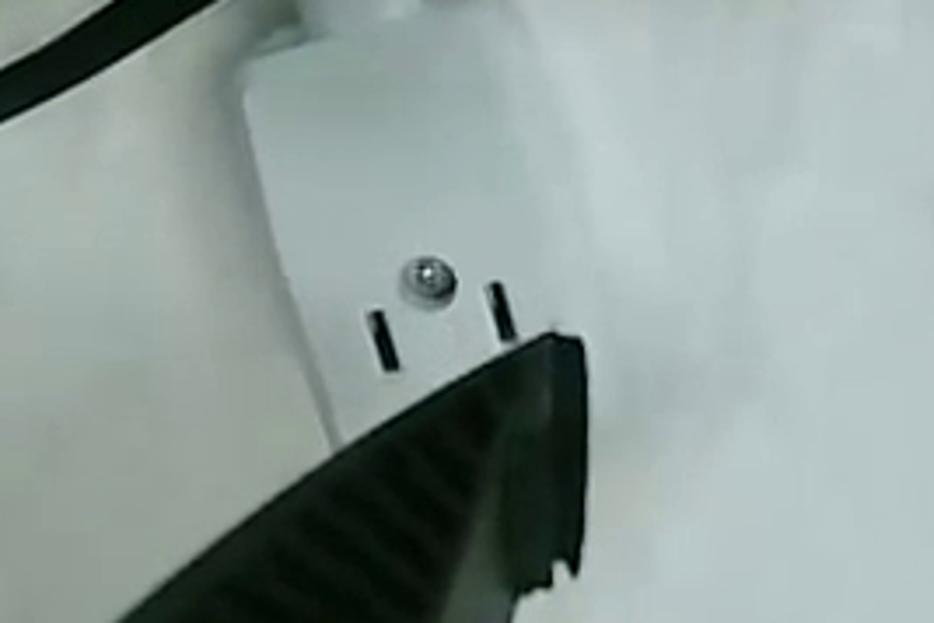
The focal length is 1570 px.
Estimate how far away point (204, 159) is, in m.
0.17
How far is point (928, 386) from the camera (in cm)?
18.2
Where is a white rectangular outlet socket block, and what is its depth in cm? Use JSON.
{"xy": [383, 124], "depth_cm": 15.1}
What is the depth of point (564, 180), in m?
0.16
